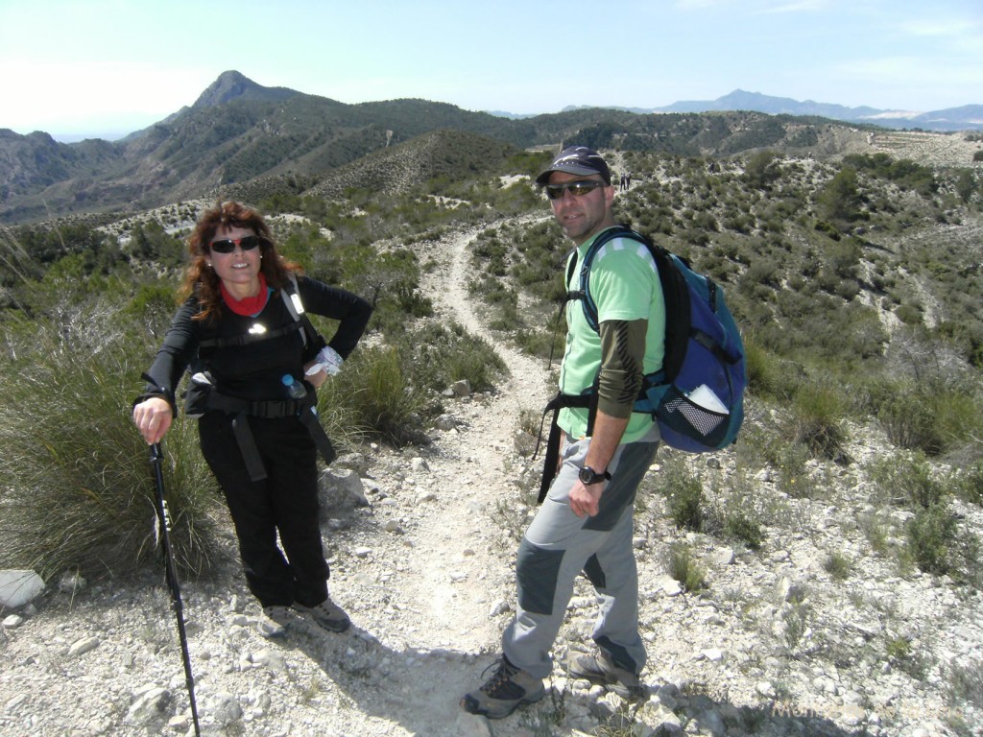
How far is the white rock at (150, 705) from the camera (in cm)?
213.5
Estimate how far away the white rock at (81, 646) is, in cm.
235.2
